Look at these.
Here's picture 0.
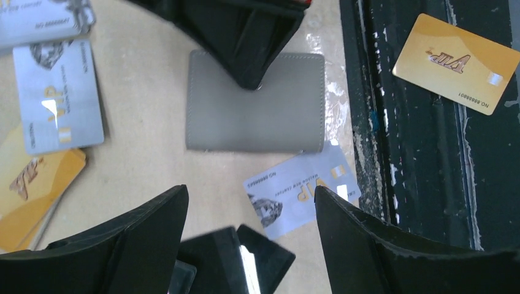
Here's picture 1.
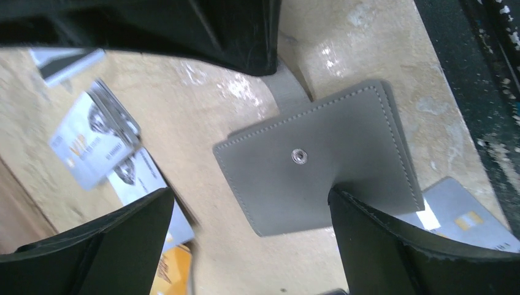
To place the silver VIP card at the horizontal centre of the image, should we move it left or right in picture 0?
right
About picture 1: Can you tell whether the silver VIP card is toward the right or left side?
left
